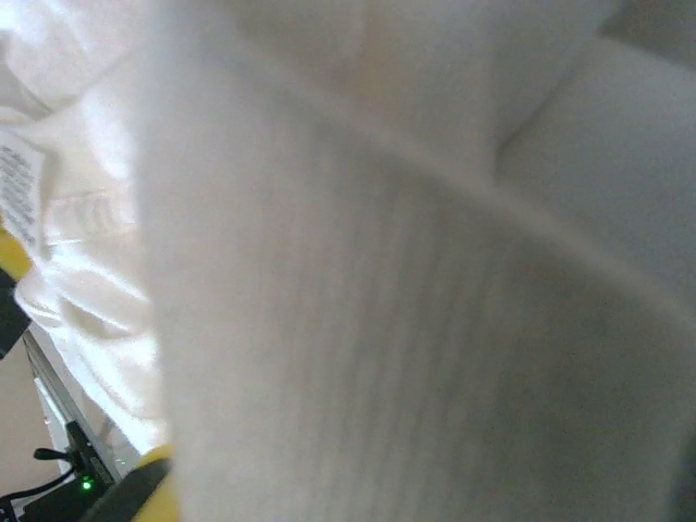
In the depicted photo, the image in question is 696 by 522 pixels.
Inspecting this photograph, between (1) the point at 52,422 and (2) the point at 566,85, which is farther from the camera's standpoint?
(1) the point at 52,422

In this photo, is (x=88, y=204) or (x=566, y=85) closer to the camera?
(x=566, y=85)

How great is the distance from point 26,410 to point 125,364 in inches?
26.50

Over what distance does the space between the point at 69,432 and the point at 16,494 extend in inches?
3.07

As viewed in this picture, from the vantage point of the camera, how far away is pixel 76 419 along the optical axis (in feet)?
1.544

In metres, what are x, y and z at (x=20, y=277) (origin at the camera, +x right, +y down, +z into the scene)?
(-0.139, 0.007, 0.180)

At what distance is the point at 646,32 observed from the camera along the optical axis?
0.176 feet

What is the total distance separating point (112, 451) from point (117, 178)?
12.79 inches

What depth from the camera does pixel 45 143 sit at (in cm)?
14.7

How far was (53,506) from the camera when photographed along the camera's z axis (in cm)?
39.2

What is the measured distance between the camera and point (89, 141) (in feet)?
0.464

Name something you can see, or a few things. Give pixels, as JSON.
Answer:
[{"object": "printed care label", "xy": [19, 190]}]

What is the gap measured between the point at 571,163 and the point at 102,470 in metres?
0.508

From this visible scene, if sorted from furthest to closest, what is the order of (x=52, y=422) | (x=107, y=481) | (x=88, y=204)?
1. (x=52, y=422)
2. (x=107, y=481)
3. (x=88, y=204)

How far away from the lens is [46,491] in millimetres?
413

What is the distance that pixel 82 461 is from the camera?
0.458 meters

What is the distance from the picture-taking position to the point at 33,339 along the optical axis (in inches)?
22.13

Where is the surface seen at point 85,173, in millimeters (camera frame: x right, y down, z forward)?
(-89, -30, 144)
